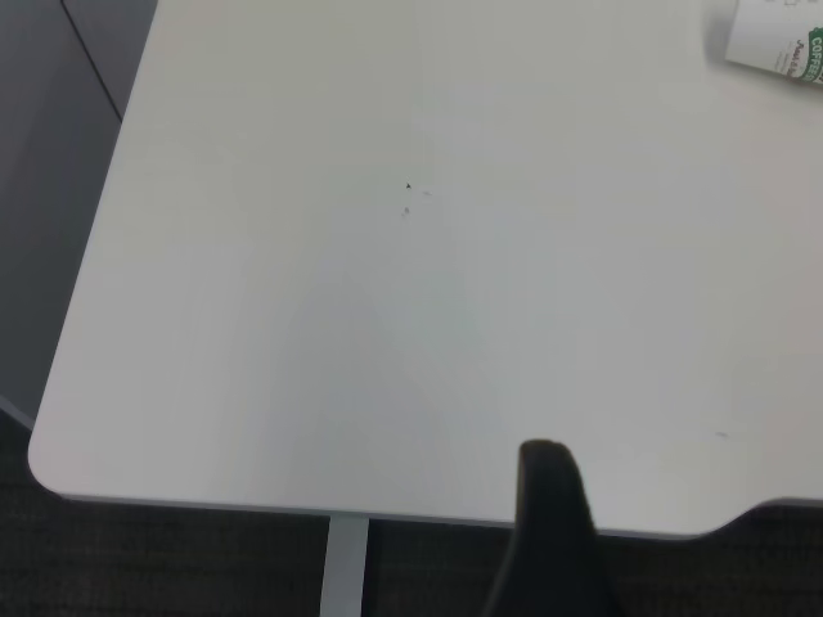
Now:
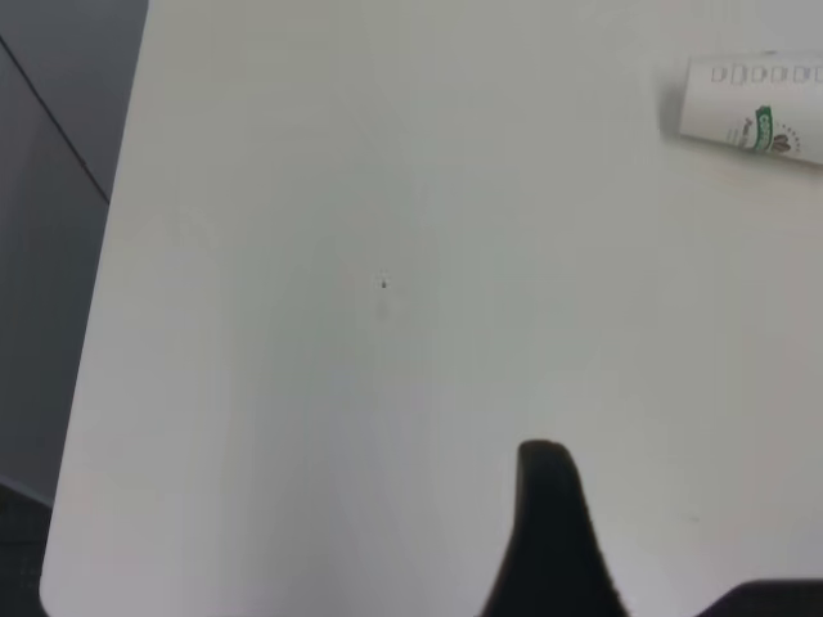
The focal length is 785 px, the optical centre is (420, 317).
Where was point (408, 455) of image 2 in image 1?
[422, 354]
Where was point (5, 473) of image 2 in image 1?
[5, 398]
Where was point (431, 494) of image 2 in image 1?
[443, 393]
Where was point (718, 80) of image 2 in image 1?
[770, 0]
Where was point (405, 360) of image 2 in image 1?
[426, 262]
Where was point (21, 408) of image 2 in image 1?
[27, 334]
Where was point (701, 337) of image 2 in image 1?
[737, 259]
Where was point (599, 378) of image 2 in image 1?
[628, 293]
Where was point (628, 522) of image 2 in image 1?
[648, 435]
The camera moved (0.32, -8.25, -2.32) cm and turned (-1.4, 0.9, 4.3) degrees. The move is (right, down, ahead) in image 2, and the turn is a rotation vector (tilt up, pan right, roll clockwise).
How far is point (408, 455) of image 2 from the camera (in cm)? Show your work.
Match in image 1: (422, 354)
Lens distortion: small
Without the rotation = (422, 354) rotated by (1.4, -0.9, -4.3) degrees = (412, 335)
Shift in y = 335 − 455 = -120 px
Pixels from centre = 335 − 317 = 18 px
Depth = (focal length × move down − pixels from centre × move ahead) / shift = (785 × (-8.25) − 18 × (-2.32)) / (-120) = (-6476.25 − (-41.76)) / (-120) = -6434.49 / (-120) = 53.6 cm
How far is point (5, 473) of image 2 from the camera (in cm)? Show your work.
Match in image 1: (5, 398)
Lens distortion: small
Without the rotation = (5, 398) rotated by (1.4, -0.9, -4.3) degrees = (-3, 411)
Shift in y = 411 − 473 = -62 px
Pixels from centre = 411 − 317 = 94 px
Depth = (focal length × move down − pixels from centre × move ahead) / shift = (785 × (-8.25) − 94 × (-2.32)) / (-62) = (-6476.25 − (-218.08)) / (-62) = -6258.17 / (-62) = 100.9 cm
